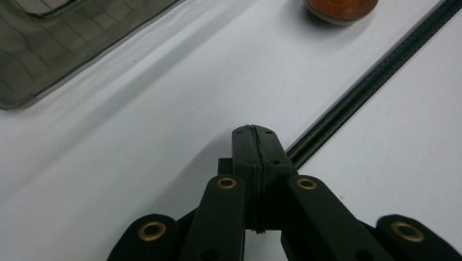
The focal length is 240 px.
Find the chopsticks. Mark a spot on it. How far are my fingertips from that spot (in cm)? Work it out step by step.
Where the fingertips would meet: pixel (251, 146), depth: about 11.4 cm
Chopsticks: pixel (369, 82), depth: about 13.5 cm
Ahead = object depth - fingertip depth = 13.5 - 11.4 = 2.1 cm
Right of the fingertips: about 7.0 cm
Down from the fingertips: about -3.5 cm
Total distance = sqrt(ahead^2 + right^2 + down^2) = sqrt(2.1^2 + 7.0^2 + (-3.5)^2) = 8.1 cm
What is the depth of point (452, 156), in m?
0.12
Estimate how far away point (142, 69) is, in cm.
12.9
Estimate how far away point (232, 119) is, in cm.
12.2
